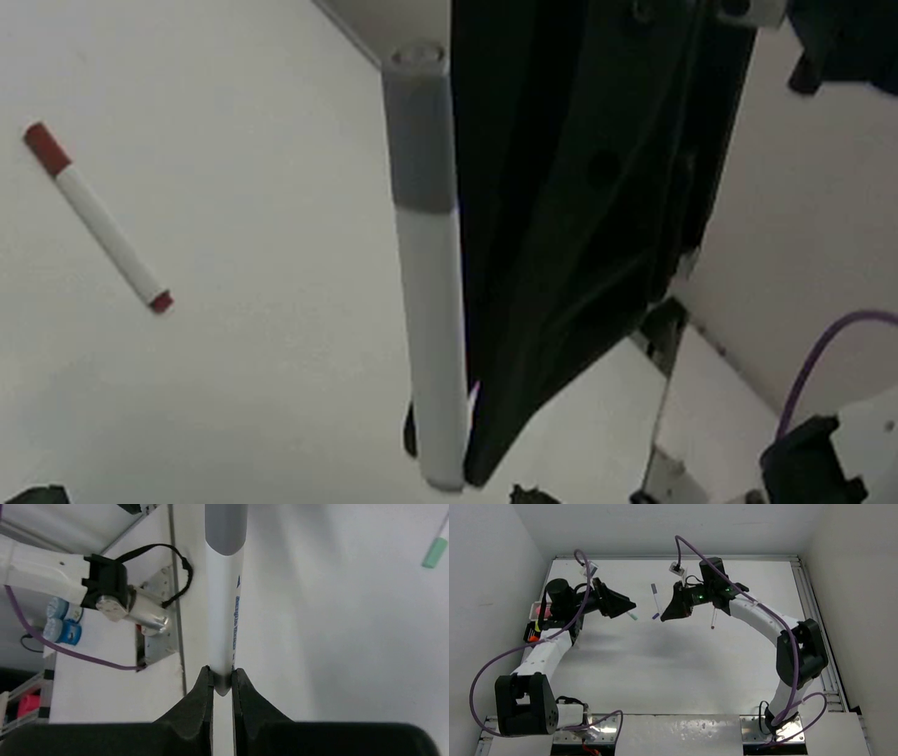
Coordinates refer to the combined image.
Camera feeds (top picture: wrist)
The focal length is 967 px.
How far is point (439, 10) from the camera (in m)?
0.853
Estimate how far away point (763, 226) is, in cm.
84.4
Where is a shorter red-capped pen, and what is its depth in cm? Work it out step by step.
Location: (99, 215)
Opposite edges: (29, 126), (166, 311)
Span in pixels = sqrt((166 - 29)^2 + (311 - 126)^2) = 230 px
True span: about 12.6 cm
Distance = focal length * true span / span in pixels = 967 * 12.6 / 230 = 53.0 cm
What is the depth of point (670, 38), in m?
0.208
